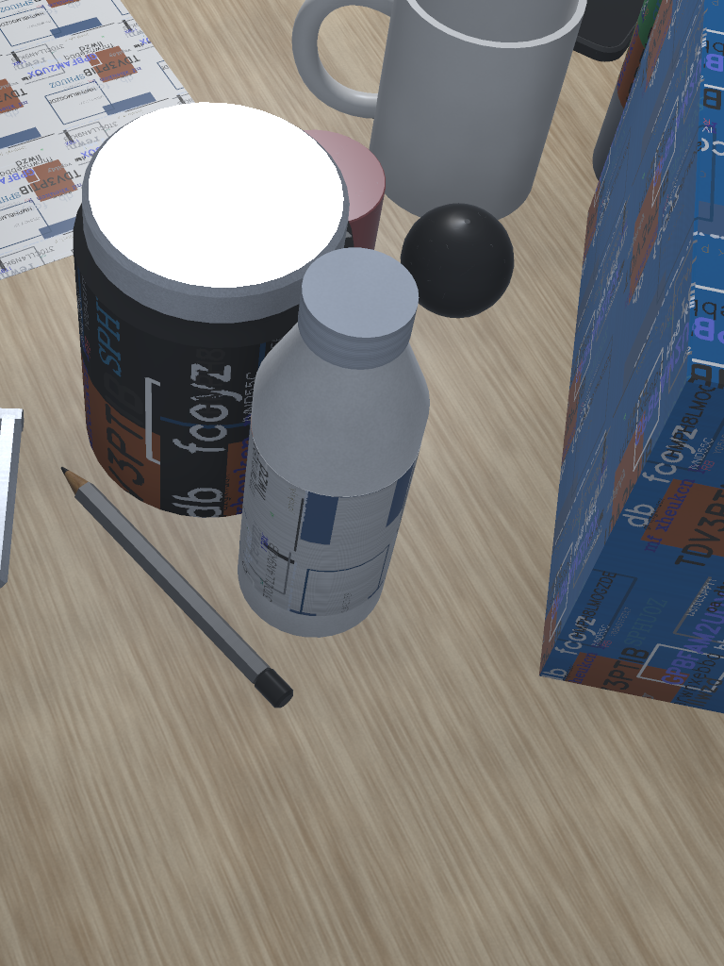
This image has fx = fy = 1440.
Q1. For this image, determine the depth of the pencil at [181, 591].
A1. 46.6cm.

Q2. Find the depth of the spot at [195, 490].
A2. 47.0cm.

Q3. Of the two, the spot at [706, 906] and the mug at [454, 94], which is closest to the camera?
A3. The spot at [706, 906].

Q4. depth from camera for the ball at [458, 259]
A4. 52.0cm.

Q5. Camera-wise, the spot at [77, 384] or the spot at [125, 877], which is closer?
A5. The spot at [125, 877].

